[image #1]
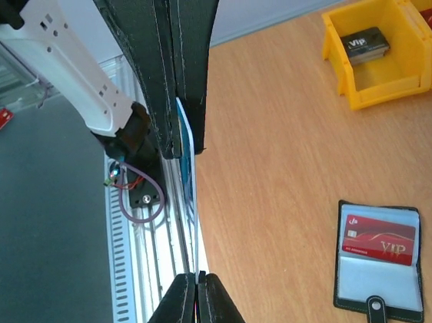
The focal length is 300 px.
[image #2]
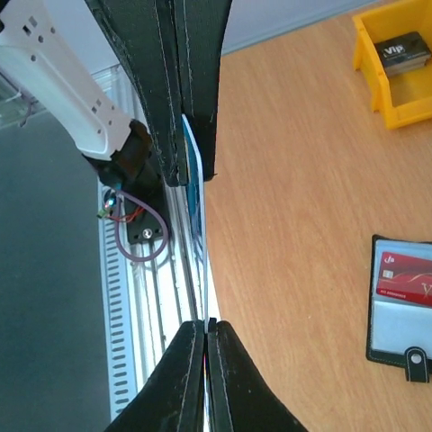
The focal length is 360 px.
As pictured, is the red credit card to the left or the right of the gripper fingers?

right

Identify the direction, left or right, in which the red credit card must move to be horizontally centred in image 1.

left

